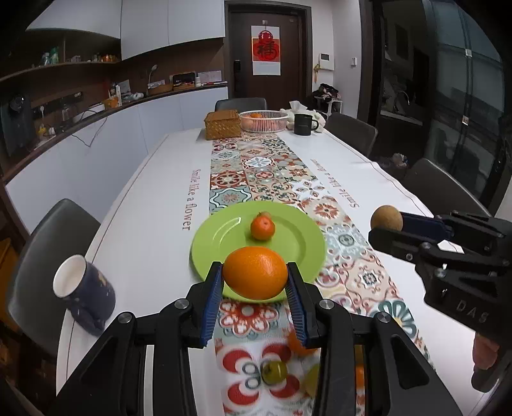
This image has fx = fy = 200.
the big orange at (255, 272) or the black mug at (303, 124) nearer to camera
The big orange.
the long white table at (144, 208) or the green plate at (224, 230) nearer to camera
The green plate.
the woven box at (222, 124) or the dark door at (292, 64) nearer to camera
The woven box.
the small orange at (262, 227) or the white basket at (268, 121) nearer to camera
The small orange.
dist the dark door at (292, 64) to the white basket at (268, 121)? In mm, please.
~1726 millimeters.
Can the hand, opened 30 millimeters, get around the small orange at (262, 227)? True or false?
False.
